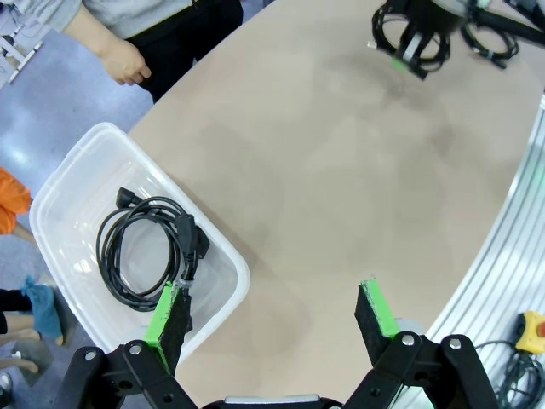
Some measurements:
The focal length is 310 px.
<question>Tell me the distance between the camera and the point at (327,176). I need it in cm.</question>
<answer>45.8 cm</answer>
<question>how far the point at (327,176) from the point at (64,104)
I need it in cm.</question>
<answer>212.2 cm</answer>
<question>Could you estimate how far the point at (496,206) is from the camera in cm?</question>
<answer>41.5 cm</answer>
